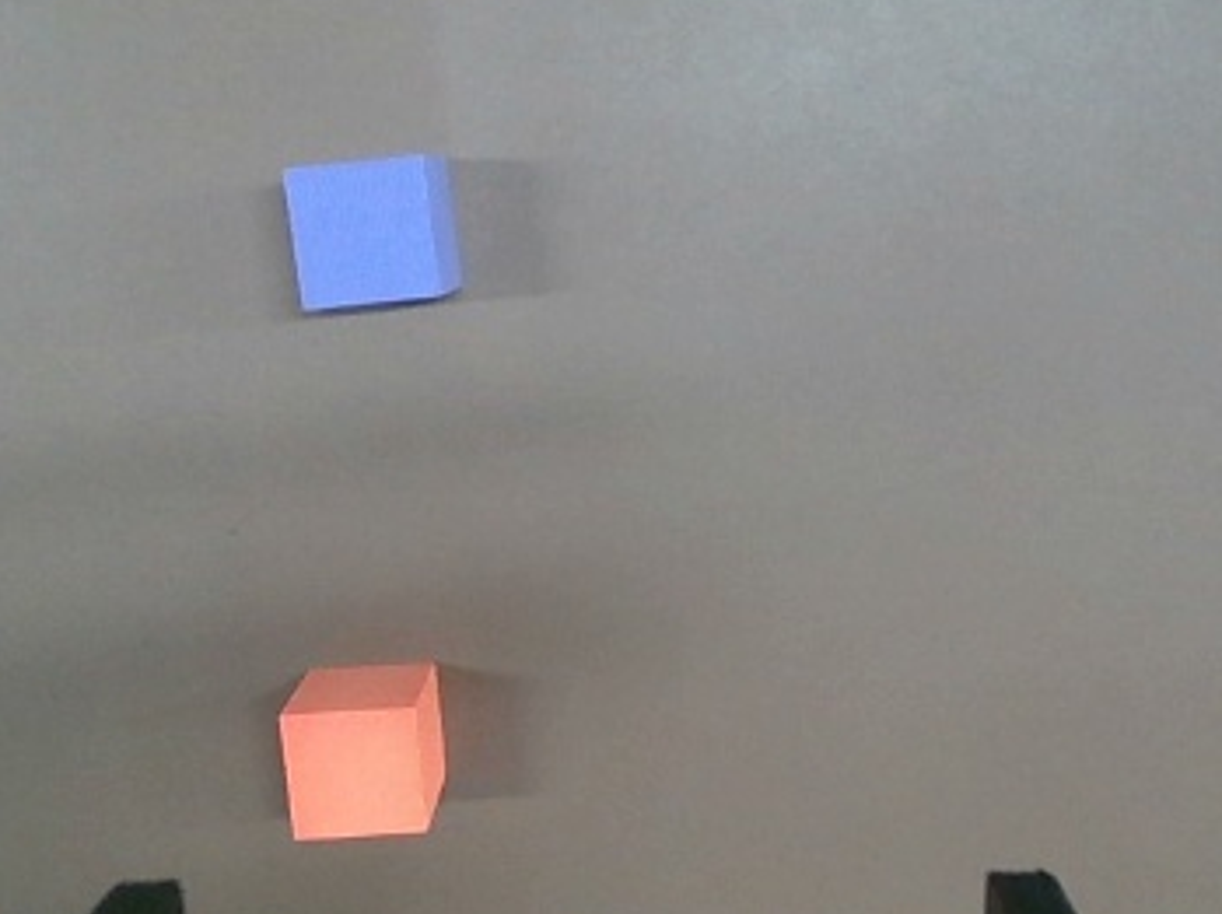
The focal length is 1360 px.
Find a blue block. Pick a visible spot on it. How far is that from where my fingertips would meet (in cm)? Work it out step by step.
Where the fingertips would meet: at (588, 898), depth ≈ 16.4 cm
Blue block: at (376, 232), depth ≈ 56.9 cm
Ahead = object depth − fingertip depth = 56.9 − 16.4 = 40.5 cm
Right of the fingertips ≈ -11.5 cm
Down from the fingertips ≈ -13.2 cm
Straight-line distance = √(ahead² + right² + down²) = √(40.5² + (-11.5)² + (-13.2)²) = 44.1 cm
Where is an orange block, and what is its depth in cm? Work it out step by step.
Location: (362, 730)
Edge pixels: (357, 666), (368, 834)
Apparent span = √((368 − 357)² + (834 − 666)²) = 168 px
Real span ≈ 7.9 cm
Distance = focal length × real span ÷ apparent span = 1360 × 7.9 ÷ 168 = 64.0 cm
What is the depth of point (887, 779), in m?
0.674
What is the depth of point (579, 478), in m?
0.648
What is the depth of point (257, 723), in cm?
66.9
